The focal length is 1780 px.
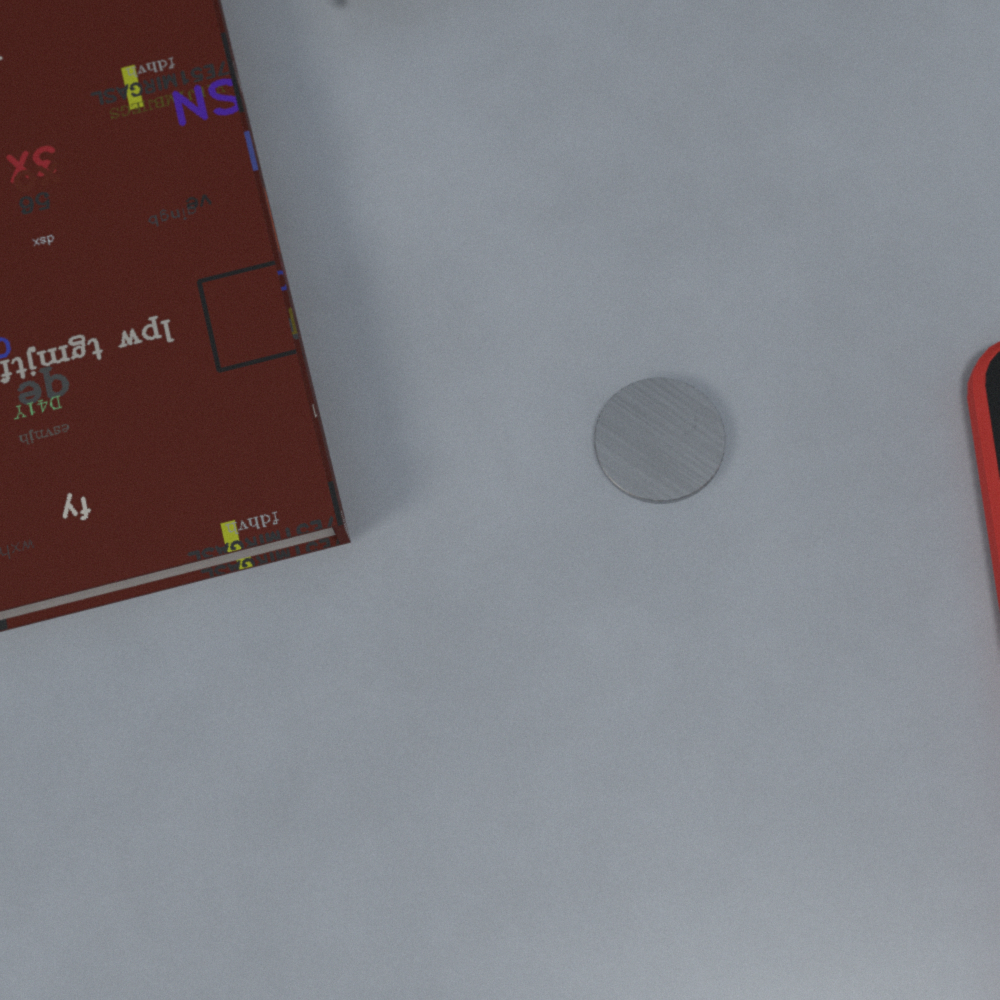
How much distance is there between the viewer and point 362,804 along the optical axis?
327 millimetres

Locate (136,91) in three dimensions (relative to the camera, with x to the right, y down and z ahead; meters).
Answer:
(-0.073, -0.082, 0.356)

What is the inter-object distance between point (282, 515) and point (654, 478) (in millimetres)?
71

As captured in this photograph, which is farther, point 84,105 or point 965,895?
point 84,105

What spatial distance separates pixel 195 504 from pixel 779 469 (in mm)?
111

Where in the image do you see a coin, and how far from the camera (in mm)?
(659,440), 343 mm

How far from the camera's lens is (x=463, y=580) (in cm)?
33.9

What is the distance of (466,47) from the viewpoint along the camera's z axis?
37.2cm

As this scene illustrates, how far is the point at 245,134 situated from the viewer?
354 millimetres

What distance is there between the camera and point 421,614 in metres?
0.337

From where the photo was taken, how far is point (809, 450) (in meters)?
0.344

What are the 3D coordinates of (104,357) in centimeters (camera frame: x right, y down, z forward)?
(-7.5, -2.7, 34.0)

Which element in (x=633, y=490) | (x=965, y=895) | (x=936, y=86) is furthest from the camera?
(x=936, y=86)

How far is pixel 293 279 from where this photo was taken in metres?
0.358

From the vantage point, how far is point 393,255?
359 mm

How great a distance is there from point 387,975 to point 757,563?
10.2 centimetres

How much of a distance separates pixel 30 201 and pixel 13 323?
1.02 inches
